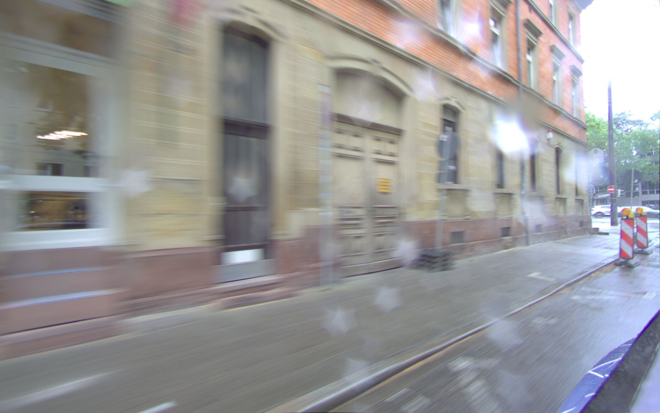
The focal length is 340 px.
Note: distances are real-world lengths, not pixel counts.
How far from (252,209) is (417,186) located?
4.02m

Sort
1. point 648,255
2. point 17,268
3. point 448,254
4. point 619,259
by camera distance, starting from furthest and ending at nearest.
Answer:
point 648,255
point 619,259
point 448,254
point 17,268

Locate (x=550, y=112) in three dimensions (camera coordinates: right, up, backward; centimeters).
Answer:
(926, 356, -1404)

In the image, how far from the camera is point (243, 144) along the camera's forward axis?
5070mm

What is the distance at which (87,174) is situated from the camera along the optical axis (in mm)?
4136

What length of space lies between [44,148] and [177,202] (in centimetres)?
502

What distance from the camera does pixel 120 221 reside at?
389cm

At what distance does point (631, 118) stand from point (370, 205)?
91295mm

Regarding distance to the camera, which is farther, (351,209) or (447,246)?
(447,246)

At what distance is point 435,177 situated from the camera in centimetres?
813

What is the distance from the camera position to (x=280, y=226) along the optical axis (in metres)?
5.27

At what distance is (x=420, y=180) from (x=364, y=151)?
1.70 meters

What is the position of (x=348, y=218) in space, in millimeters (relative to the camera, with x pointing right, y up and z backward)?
(445, -286, -6576)

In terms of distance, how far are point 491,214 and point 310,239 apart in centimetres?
681

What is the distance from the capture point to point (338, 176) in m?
6.47

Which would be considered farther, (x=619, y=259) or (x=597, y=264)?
(x=619, y=259)

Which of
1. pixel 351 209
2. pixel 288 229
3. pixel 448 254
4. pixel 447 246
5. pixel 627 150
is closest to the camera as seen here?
pixel 288 229

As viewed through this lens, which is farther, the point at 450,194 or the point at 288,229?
the point at 450,194

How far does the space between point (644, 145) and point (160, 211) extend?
79969mm

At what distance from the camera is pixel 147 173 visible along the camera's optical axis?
4060mm

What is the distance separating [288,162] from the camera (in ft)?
17.6

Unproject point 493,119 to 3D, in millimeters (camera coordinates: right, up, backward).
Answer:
(5111, 2418, -10387)

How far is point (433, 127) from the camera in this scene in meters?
8.21
